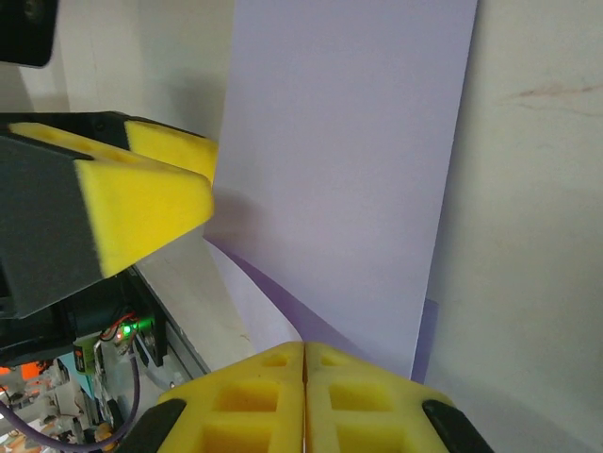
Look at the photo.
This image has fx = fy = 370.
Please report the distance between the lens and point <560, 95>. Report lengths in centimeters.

~7.8 centimeters

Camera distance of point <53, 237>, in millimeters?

~107 millimeters

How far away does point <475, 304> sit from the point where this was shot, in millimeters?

~102 millimeters

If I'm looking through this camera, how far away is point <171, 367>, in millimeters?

~369 millimeters

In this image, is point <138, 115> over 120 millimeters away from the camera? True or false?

true

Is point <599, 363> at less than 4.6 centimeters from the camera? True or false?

false

